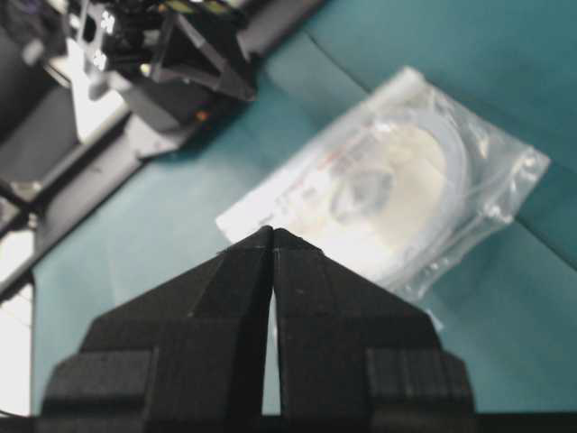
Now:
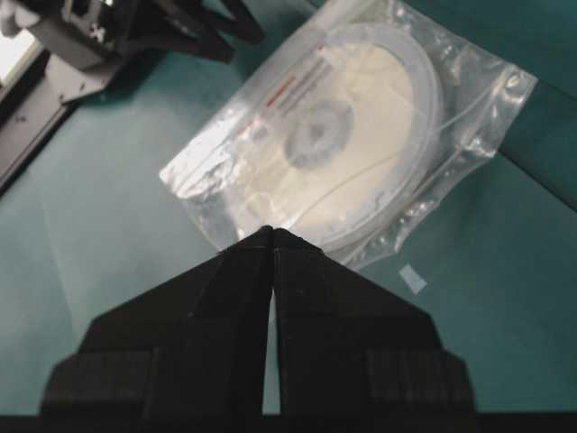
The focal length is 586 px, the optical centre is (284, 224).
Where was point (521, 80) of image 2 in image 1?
[537, 161]
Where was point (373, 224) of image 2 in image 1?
[401, 272]
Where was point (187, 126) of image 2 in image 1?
[246, 183]
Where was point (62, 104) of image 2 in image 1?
[137, 159]
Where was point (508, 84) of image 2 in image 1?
[526, 164]
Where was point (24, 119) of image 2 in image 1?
[99, 170]
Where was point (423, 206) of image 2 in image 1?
[446, 261]
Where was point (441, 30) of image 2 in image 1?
[473, 117]
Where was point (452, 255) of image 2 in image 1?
[467, 302]
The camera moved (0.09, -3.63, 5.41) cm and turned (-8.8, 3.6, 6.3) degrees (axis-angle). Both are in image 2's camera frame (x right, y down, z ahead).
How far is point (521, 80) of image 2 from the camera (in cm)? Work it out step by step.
In image 1: (537, 161)
Lens distortion: small
Corrected for the turn = (537, 161) rotated by (8.8, -3.6, -6.3) degrees = (488, 45)
Disparity in y = 45 - 80 = -35 px
Pixels from centre = 45 - 224 = -179 px
Depth = (focal length * move down - pixels from centre * move ahead) / disparity = (586 * (-3.63) - (-179) * 5.41) / (-35) = (-2127.18 - (-968.39)) / (-35) = -1158.79 / (-35) = 33.1 cm
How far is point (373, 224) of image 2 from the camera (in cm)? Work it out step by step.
In image 1: (401, 272)
Lens distortion: small
Corrected for the turn = (401, 272) rotated by (8.8, -3.6, -6.3) degrees = (363, 171)
Disparity in y = 171 - 224 = -53 px
Pixels from centre = 171 - 224 = -53 px
Depth = (focal length * move down - pixels from centre * move ahead) / disparity = (586 * (-3.63) - (-53) * 5.41) / (-53) = (-2127.18 - (-286.73)) / (-53) = -1840.45 / (-53) = 34.7 cm
